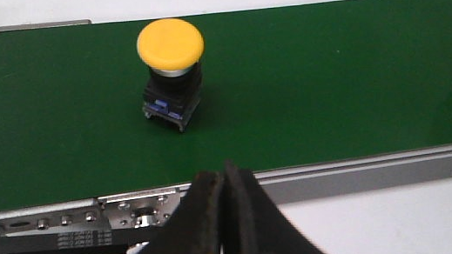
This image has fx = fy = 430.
1. Do you know how wide the yellow button at (171, 45) is?
3.7 centimetres.
2. So how far away from us is the yellow button at (171, 45) in this picture?
23.8 centimetres.
